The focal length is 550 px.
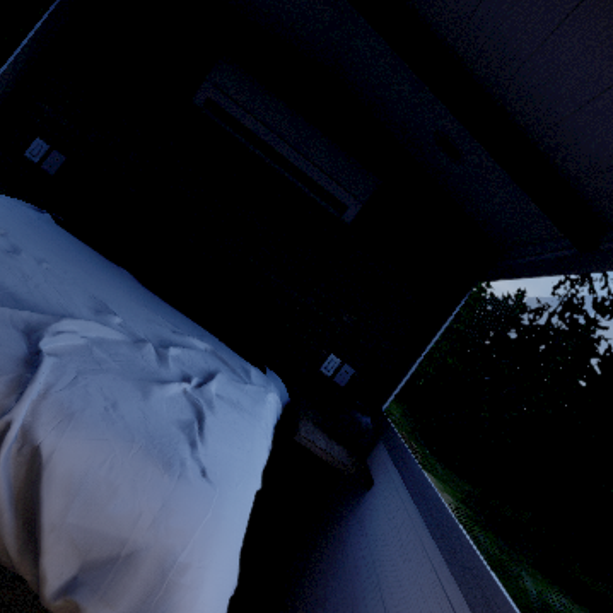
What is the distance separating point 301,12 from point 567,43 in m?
1.59

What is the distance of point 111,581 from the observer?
108cm

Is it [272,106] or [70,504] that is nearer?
[70,504]

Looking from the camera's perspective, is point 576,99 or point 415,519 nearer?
point 576,99

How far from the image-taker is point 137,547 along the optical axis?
1117 mm

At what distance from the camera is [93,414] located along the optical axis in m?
1.25

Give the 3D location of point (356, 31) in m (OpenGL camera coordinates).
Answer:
(0.25, 1.23, -2.51)

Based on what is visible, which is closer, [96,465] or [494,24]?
[96,465]

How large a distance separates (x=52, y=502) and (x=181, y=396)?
641mm

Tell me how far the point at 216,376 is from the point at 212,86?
1864 millimetres

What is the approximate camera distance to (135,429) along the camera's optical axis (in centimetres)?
131

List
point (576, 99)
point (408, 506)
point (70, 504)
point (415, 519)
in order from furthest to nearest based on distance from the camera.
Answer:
1. point (408, 506)
2. point (415, 519)
3. point (576, 99)
4. point (70, 504)

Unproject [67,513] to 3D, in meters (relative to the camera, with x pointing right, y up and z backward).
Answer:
(-0.44, -0.40, -1.11)

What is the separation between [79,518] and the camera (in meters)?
1.11

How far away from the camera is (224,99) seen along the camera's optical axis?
322 cm

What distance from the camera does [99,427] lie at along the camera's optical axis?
1229 mm

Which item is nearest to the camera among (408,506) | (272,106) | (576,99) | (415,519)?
(576,99)

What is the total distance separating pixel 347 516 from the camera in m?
2.57

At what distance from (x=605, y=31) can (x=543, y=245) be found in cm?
135

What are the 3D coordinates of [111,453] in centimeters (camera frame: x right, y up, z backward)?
(-39, -31, -119)

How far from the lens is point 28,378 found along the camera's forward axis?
48.5 inches

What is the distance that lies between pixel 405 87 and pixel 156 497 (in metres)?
2.10

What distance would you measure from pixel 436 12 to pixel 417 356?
197cm
